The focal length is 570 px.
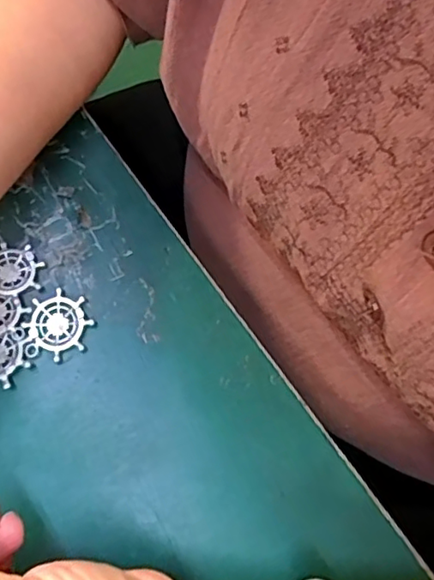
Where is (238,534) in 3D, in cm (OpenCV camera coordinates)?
(0.8, 10.2, 27.0)

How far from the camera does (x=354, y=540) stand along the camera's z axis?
0.27m

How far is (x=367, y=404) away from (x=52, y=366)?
0.17m

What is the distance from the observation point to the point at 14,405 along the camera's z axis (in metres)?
0.27

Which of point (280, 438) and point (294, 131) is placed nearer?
point (294, 131)

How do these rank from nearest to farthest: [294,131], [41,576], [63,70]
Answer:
[41,576]
[294,131]
[63,70]

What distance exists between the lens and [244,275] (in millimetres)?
330

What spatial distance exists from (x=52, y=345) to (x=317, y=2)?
0.19 metres

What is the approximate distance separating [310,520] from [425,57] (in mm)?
198

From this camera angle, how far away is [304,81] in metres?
0.21

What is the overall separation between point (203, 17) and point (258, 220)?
0.10 m

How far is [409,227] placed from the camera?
0.667 feet

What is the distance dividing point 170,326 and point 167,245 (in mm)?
42

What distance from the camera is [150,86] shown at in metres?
0.49

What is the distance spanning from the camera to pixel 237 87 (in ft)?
0.75

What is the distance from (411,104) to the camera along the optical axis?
0.19 meters

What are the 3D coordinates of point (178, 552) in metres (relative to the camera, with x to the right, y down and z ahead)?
(-0.018, 0.108, 0.266)

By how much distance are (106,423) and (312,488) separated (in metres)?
0.10

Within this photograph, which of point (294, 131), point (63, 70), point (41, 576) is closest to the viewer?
point (41, 576)

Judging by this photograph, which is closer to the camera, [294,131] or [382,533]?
[294,131]

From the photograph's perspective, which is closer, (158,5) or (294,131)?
(294,131)

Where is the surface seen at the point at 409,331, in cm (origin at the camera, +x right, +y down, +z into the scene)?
(6.8, 1.3, 21.7)

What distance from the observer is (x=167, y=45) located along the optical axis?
254 mm
